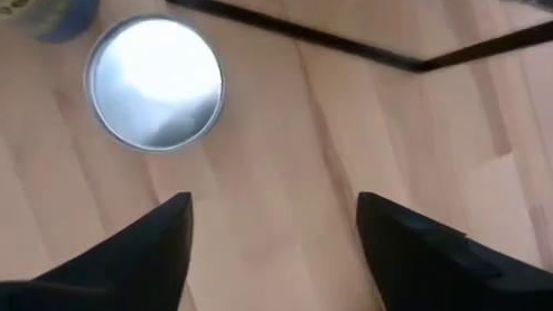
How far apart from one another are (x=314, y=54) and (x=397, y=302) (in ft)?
0.713

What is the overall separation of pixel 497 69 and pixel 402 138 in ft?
0.304

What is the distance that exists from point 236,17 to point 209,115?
12.2 centimetres

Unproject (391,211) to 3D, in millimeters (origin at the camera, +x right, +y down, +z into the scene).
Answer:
(28, 14, 93)

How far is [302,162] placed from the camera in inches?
11.10

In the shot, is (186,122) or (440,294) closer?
(440,294)

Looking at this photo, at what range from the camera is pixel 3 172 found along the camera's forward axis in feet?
0.820

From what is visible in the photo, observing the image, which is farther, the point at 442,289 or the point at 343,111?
the point at 343,111

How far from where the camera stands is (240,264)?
283mm

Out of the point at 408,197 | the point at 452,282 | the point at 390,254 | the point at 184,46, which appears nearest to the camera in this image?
the point at 452,282

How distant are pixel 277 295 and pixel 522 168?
0.220m

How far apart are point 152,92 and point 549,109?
0.307m

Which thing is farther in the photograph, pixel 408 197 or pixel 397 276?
pixel 408 197

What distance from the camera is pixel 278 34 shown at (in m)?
0.270

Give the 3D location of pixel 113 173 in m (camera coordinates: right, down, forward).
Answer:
(-0.121, 0.014, 0.262)

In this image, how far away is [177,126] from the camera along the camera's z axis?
172 millimetres

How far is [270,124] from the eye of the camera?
0.276 meters

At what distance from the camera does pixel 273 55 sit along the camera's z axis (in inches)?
10.67

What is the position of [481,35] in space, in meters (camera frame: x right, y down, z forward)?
(0.158, -0.094, 0.292)

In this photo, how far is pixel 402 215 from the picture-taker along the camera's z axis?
90mm

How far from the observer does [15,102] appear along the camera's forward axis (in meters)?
0.247

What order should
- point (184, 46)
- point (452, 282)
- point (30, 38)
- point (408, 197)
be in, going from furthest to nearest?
point (408, 197) → point (30, 38) → point (184, 46) → point (452, 282)

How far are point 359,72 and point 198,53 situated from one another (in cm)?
15.0
